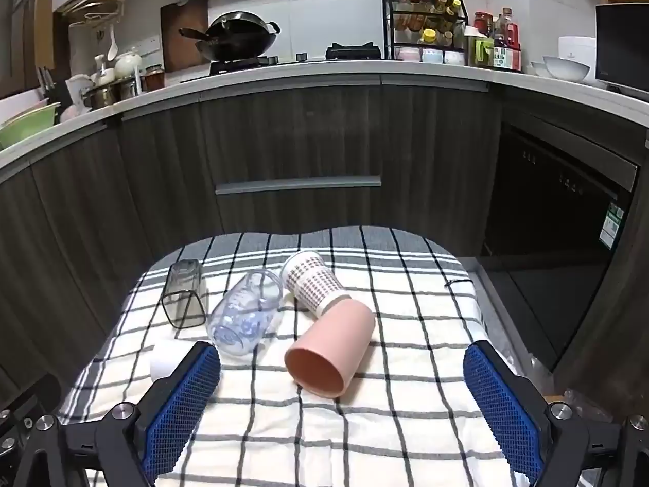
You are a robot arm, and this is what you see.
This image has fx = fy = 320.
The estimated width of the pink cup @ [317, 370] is 6.6 cm.
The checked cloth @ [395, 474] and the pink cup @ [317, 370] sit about 14.4 cm from each other.
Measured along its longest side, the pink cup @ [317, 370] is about 11.8 cm.
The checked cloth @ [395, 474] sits 24.6 cm from the camera.
